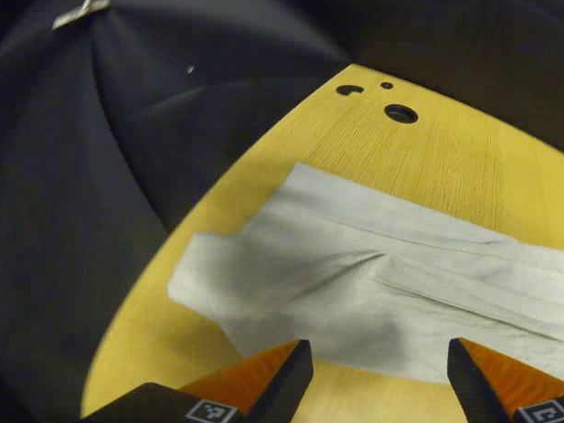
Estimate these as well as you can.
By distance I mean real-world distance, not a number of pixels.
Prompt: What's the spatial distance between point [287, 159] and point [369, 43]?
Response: Roughly 0.324 meters.

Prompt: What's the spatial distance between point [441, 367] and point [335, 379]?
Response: Roughly 0.085 meters.

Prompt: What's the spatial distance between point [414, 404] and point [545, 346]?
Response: Roughly 0.143 meters.

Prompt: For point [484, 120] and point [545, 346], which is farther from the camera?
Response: Point [484, 120].

